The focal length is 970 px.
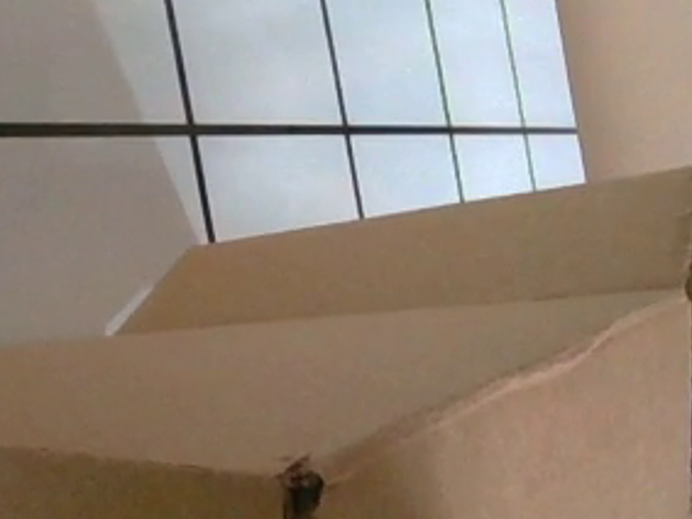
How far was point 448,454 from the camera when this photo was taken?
0.094 m

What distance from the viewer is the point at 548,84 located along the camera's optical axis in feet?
2.046

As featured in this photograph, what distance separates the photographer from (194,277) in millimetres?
291

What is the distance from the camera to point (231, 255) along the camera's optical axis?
293 mm

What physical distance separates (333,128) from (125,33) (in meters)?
0.118

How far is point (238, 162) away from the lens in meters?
0.337

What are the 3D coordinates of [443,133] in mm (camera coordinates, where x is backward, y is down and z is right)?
(-482, -60, 45)

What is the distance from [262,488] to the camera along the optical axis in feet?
0.238

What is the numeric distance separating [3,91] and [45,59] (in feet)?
0.065

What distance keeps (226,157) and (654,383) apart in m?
0.196

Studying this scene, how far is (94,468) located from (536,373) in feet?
0.185

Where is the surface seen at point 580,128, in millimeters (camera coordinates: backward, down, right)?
(-695, -88, 157)

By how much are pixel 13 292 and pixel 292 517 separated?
0.625 feet

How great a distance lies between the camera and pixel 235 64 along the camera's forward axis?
1.128ft

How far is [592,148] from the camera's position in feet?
2.270

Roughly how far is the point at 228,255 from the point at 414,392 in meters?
0.194

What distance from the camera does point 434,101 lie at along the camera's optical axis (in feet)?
1.572

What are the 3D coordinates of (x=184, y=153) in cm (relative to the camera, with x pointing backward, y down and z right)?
(-31.2, -3.4, -5.3)
